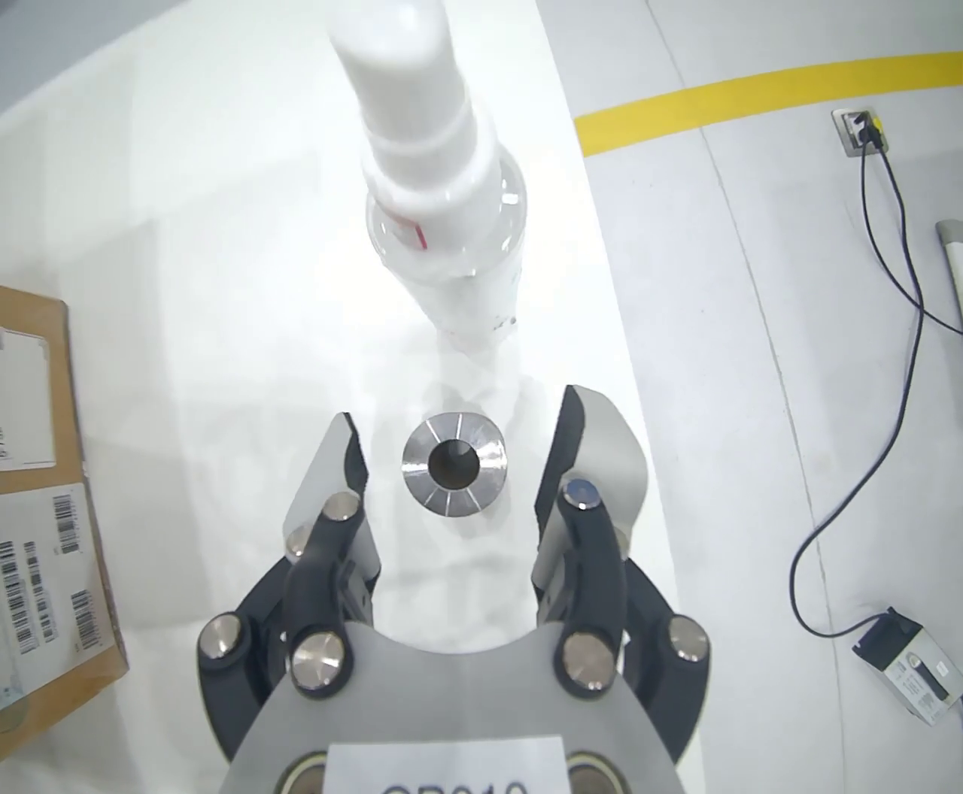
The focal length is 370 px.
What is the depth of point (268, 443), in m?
0.20
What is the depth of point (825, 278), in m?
0.72
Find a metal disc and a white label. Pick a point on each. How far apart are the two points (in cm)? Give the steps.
Metal disc: pixel (453, 459), depth ≈ 13.1 cm
White label: pixel (506, 765), depth ≈ 5.1 cm
Gap across the image ≈ 3.3 cm
Depth gap = 13.1 - 5.1 = 8.0 cm
Total distance = sqrt(gap across the image^2 + depth gap^2) = sqrt(3.3^2 + 8.0^2) = 8.7 cm
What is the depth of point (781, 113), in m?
0.76
